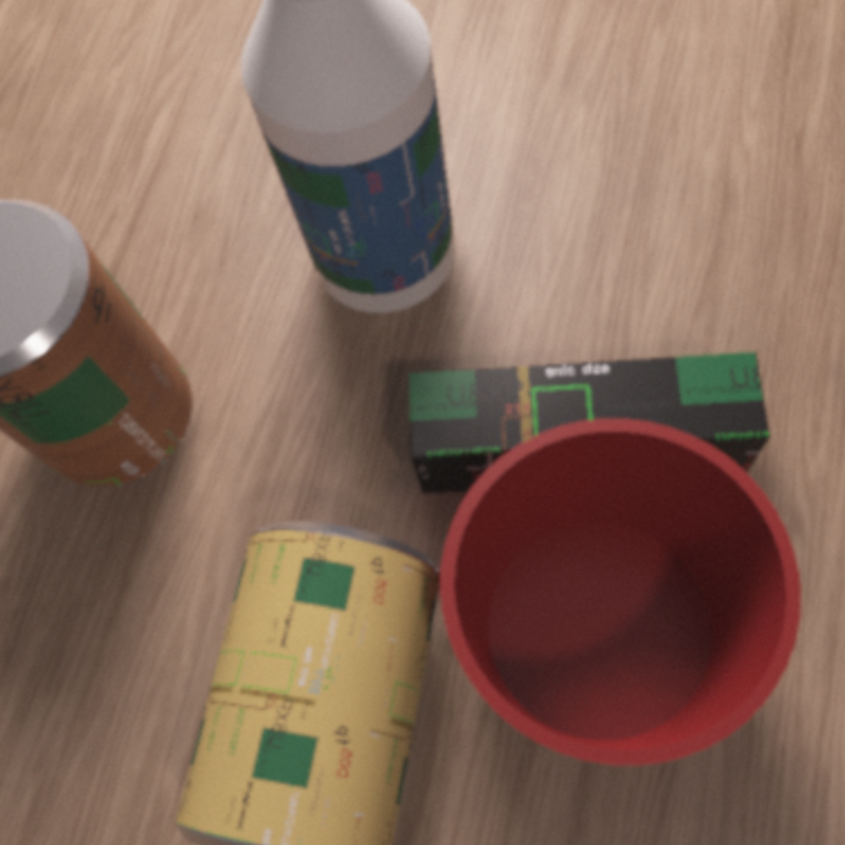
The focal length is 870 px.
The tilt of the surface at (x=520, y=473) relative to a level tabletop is 84°.
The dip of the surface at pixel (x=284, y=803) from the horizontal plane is 10°.
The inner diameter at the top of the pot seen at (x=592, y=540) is 105 mm.
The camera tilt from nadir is 26°.
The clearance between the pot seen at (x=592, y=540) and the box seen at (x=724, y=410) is 8 mm.
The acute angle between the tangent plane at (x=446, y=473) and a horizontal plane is 90°.
